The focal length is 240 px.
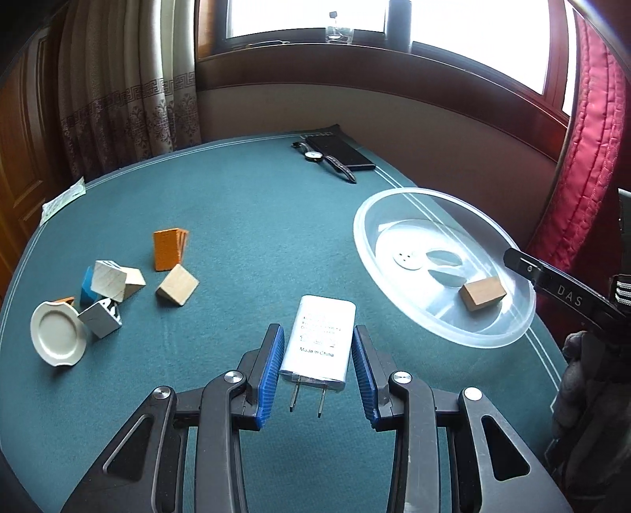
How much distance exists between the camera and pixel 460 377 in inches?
6.35

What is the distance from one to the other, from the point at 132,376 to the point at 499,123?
75.4 centimetres

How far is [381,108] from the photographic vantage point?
467 millimetres

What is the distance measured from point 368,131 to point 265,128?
0.928 feet

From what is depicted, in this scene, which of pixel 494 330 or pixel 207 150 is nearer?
pixel 494 330

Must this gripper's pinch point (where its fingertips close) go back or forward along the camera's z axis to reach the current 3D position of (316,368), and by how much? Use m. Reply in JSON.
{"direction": "back", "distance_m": 0.035}

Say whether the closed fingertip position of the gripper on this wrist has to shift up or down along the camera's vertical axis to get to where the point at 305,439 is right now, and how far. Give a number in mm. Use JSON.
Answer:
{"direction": "down", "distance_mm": 79}

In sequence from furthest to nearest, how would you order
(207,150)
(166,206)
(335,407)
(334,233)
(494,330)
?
(207,150) → (166,206) → (334,233) → (494,330) → (335,407)

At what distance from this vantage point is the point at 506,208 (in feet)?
1.632

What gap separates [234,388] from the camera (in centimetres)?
7.0

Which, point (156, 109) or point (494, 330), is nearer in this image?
point (494, 330)

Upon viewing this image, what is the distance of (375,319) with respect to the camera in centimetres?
19.8

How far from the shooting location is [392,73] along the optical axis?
39.4 cm

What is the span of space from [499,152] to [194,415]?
2.263 feet

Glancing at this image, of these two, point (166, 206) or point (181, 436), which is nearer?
point (181, 436)

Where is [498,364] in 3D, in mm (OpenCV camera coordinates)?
(171, 91, 165)

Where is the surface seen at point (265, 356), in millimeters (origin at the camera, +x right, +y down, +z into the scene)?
(-20, 35, 89)

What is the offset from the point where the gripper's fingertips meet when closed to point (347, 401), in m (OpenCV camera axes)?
(0.022, 0.060, 0.021)

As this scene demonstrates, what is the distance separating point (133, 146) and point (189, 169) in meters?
0.473

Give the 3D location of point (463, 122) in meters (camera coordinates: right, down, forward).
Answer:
(0.343, -0.336, 0.413)

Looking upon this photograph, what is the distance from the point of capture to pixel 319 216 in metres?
0.288

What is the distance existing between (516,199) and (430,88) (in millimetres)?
365

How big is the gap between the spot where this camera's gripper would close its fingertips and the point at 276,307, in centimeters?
7.7

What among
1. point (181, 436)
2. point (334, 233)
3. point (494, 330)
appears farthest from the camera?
point (334, 233)

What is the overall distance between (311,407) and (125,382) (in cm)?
15.3

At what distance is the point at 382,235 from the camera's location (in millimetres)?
269

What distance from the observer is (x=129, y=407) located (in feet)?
0.401
